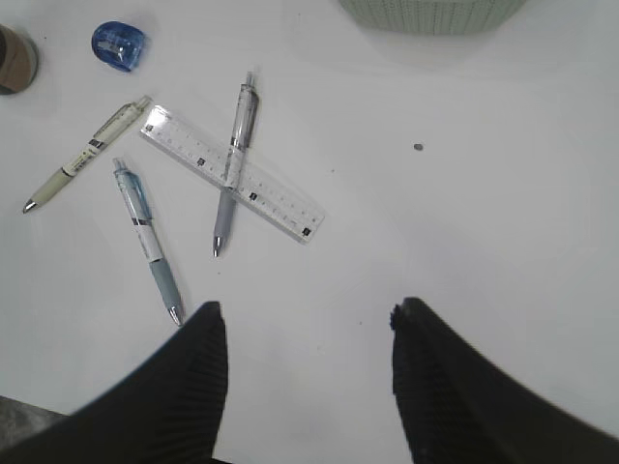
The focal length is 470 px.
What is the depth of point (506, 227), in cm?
33.5
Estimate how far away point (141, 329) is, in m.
0.39
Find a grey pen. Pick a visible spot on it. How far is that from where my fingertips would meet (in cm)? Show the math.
Where the fingertips would meet: pixel (306, 313), depth ≈ 12.1 cm
Grey pen: pixel (248, 97), depth ≈ 37.7 cm
Ahead = object depth - fingertip depth = 37.7 - 12.1 = 25.6 cm
Right of the fingertips ≈ -4.9 cm
Down from the fingertips ≈ -11.8 cm
Total distance = sqrt(ahead^2 + right^2 + down^2) = sqrt(25.6^2 + (-4.9)^2 + (-11.8)^2) = 28.6 cm
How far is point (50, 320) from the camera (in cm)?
41.2
